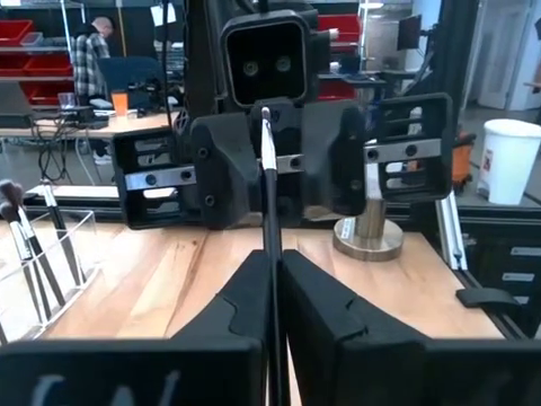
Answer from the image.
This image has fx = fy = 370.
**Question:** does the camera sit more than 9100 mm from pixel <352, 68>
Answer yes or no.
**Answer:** no

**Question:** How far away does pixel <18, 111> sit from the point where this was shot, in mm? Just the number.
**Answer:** 1862

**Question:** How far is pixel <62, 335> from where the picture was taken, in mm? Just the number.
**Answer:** 344

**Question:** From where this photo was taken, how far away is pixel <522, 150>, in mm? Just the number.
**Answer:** 2746

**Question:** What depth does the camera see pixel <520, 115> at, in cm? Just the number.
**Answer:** 431.7

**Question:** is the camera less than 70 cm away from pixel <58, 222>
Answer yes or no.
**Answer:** yes

